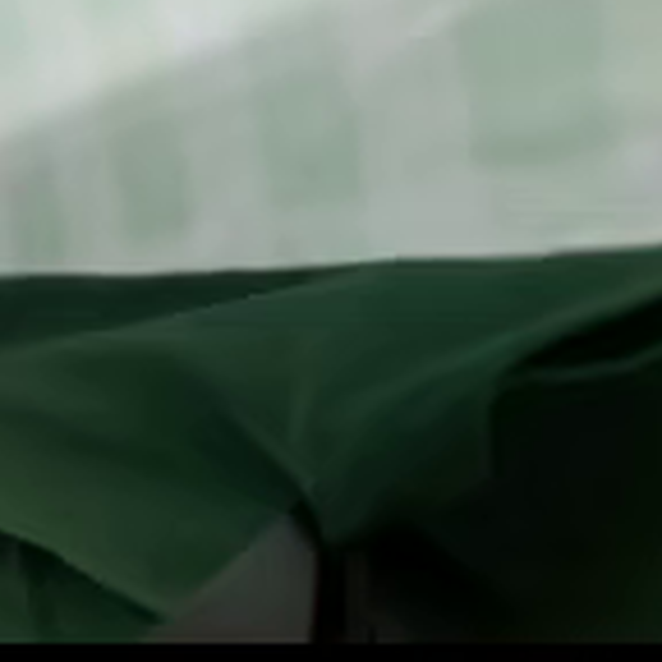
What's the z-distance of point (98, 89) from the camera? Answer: roughly 38 centimetres
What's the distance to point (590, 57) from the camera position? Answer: roughly 25 centimetres
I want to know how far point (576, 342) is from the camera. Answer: roughly 22 centimetres
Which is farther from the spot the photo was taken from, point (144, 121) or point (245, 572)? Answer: point (144, 121)
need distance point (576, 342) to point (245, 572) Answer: roughly 10 centimetres
